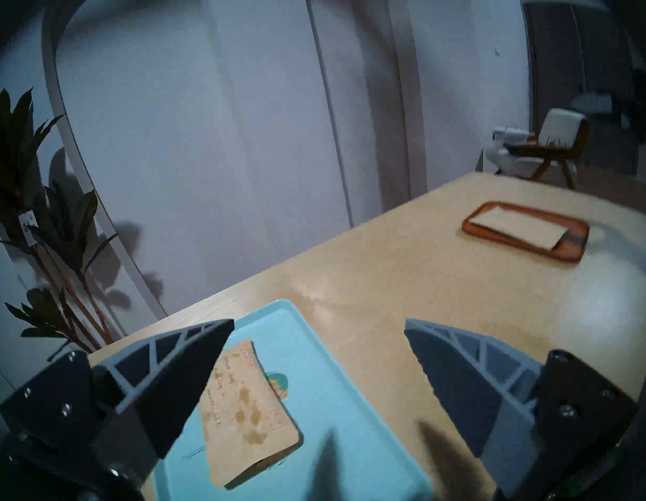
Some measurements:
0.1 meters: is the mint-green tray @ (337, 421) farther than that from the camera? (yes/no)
Yes

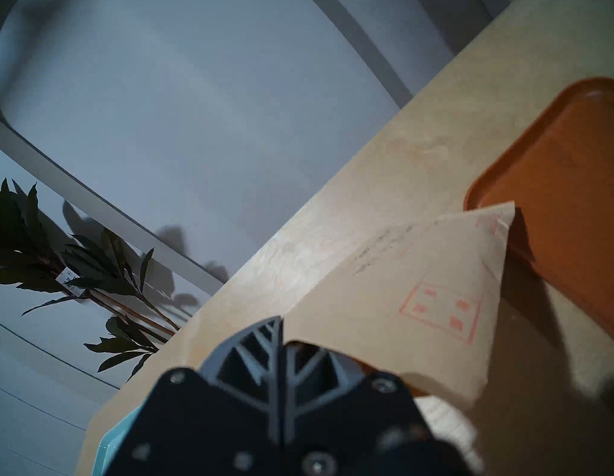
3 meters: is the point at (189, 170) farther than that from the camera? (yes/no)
No

